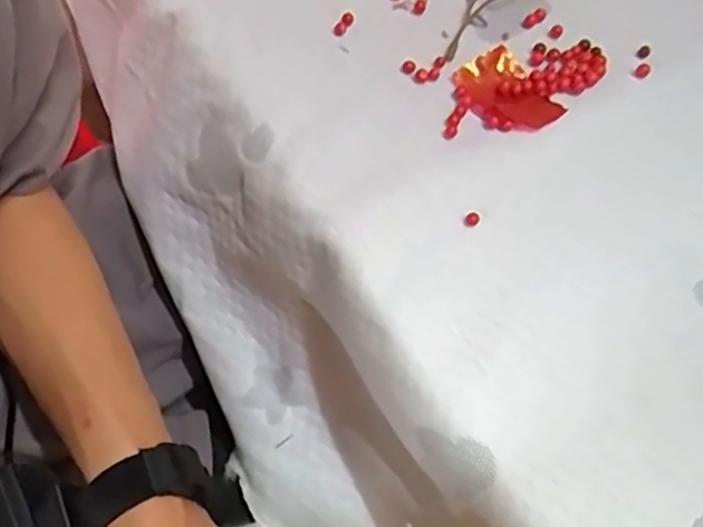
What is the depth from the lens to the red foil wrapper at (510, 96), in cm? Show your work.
Opposite edges: (466, 63), (536, 131)
Real size across the view ≈ 5.6 cm
Apparent size = √((536 - 466)² + (131 - 63)²) = 98 px
Focal length ≈ 700 px
Depth = focal length · real size / apparent size = 700 · 5.6 / 98 = 40.0 cm
